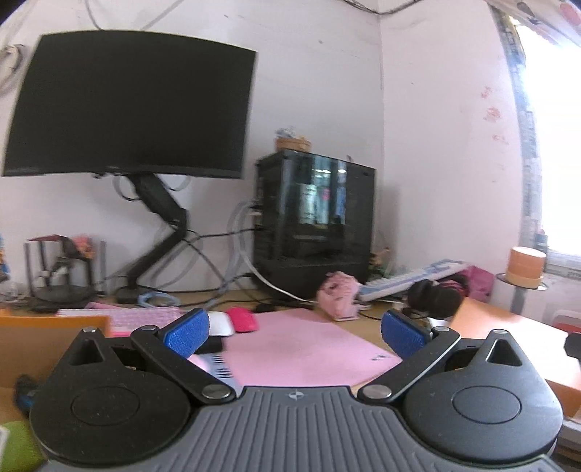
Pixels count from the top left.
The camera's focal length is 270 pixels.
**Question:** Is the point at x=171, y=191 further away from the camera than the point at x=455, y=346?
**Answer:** yes

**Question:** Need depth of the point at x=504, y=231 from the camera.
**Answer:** ~68.6 centimeters

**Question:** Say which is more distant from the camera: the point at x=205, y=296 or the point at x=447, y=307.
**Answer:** the point at x=205, y=296

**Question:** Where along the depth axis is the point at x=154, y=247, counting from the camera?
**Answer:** ~69.3 centimeters

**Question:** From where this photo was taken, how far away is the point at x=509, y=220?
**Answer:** ~66.9 centimeters

